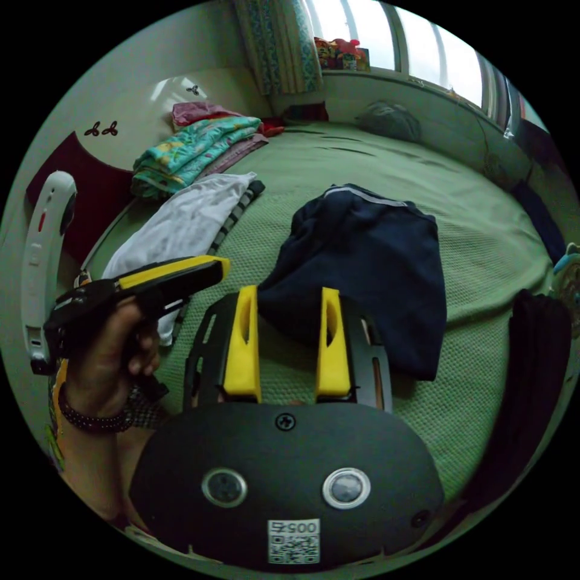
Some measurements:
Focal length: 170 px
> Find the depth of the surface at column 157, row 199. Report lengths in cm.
That's 44.6 cm.
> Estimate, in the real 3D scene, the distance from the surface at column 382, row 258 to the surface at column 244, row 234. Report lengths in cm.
Around 23.6 cm.
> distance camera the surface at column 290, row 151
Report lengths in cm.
Somewhere near 51.7 cm.
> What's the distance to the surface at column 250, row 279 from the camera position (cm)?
I'd say 24.7 cm.
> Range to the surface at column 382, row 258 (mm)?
Approximately 216 mm.
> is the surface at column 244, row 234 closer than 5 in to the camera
no
